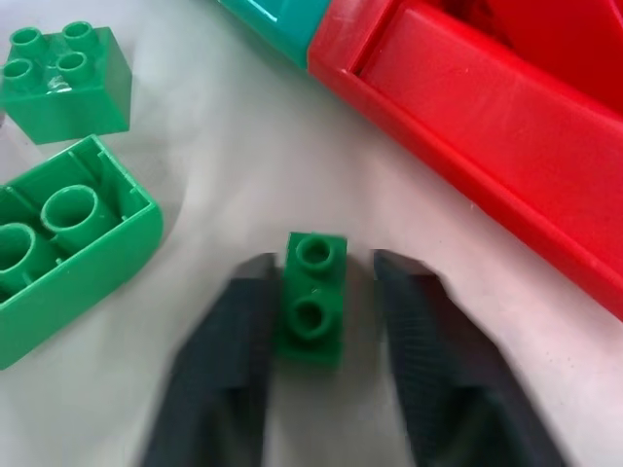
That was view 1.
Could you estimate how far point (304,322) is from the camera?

9.1 cm

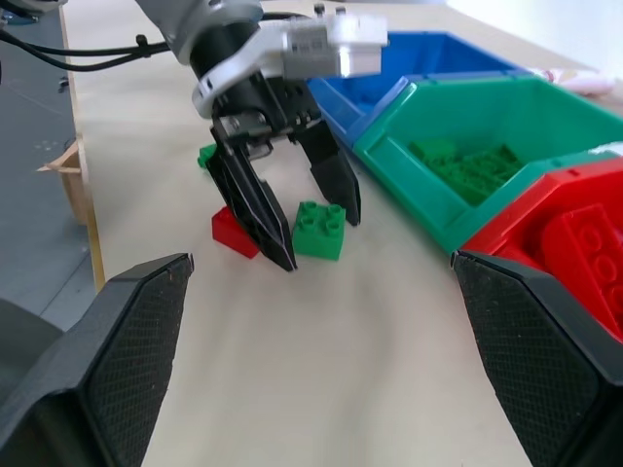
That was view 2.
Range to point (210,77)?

20.2 cm

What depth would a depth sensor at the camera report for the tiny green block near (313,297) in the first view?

9.2 cm

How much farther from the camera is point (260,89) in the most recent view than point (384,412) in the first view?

12.0 cm

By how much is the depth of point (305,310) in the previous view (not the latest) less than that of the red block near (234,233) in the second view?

13.8 cm

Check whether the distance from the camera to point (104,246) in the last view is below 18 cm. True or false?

false

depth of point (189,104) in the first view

13.7 cm

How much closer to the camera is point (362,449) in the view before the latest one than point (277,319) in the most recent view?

12.5 cm

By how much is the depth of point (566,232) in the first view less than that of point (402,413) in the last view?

9.9 cm

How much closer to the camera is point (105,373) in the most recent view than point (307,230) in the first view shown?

5.4 cm

